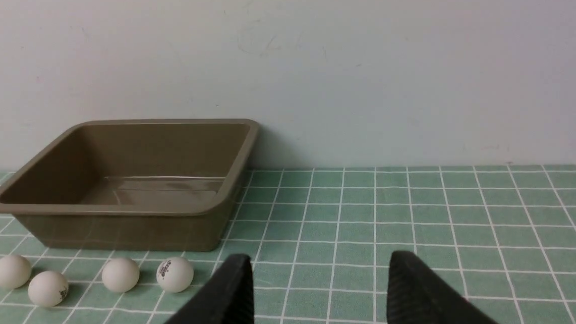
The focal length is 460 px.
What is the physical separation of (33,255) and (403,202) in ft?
1.675

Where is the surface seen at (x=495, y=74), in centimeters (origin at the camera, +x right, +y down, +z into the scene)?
(27.7, -11.6, 60.7)

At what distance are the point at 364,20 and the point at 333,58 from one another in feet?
0.215

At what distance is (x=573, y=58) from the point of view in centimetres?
57.9

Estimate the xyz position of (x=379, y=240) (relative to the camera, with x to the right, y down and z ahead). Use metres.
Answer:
(0.114, 0.099, 0.570)

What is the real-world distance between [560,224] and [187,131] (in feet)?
1.717

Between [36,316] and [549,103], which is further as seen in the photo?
[549,103]

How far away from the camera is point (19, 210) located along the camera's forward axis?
554 mm

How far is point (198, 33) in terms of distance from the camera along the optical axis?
24.99 inches

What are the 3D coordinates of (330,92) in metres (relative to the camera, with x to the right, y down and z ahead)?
(0.061, -0.101, 0.657)

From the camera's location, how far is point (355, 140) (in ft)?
2.279

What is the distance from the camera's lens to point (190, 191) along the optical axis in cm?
71.0

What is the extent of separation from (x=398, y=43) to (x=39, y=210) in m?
0.489

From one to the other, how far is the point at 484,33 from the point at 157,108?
478 mm

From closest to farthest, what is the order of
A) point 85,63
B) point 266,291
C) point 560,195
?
1. point 266,291
2. point 560,195
3. point 85,63

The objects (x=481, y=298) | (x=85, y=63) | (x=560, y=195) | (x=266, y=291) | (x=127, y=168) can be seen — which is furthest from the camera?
(x=127, y=168)

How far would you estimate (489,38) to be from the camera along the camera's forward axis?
0.582 m

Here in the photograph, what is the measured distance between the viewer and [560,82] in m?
0.599

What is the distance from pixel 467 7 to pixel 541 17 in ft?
0.299

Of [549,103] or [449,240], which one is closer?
[449,240]

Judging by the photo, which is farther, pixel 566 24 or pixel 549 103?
pixel 549 103

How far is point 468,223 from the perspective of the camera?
57.6cm

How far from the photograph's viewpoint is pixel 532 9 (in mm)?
555
